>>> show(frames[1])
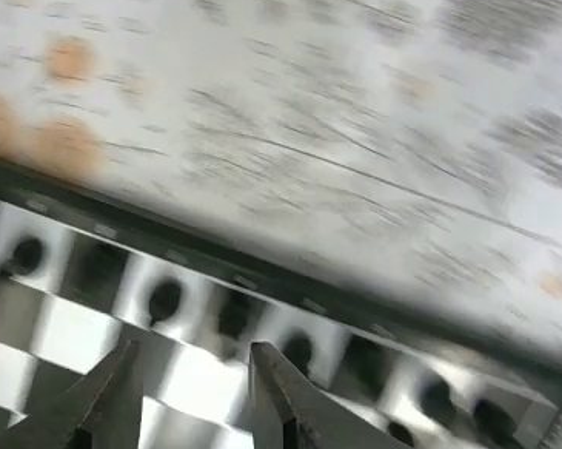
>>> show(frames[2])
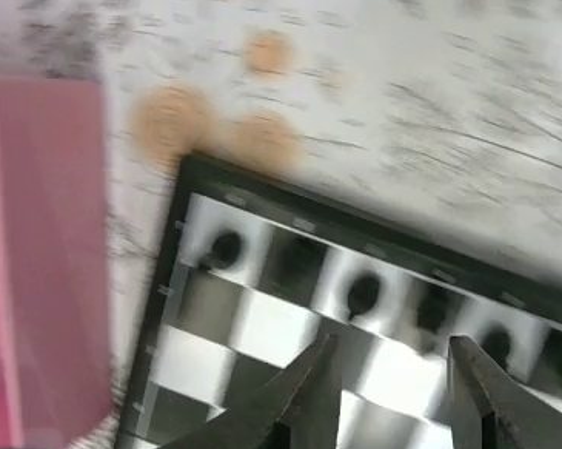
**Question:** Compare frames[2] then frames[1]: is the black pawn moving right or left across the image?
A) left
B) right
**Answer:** A) left

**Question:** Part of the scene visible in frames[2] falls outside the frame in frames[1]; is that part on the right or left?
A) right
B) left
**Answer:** B) left

